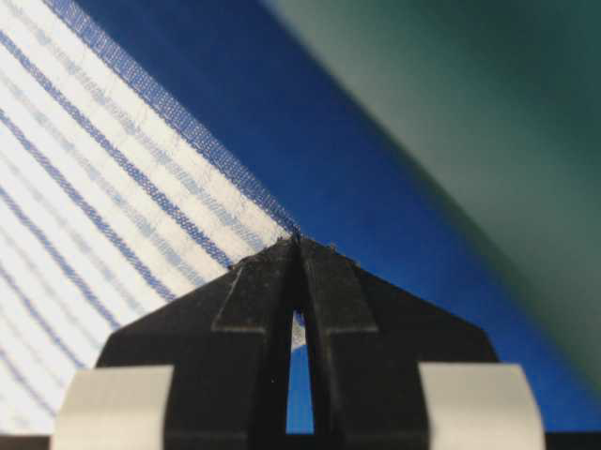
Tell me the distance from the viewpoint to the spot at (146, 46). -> It's 0.268 meters away.
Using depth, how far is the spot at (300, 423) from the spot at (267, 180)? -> Around 0.117 meters.
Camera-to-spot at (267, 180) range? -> I'd estimate 0.275 meters.
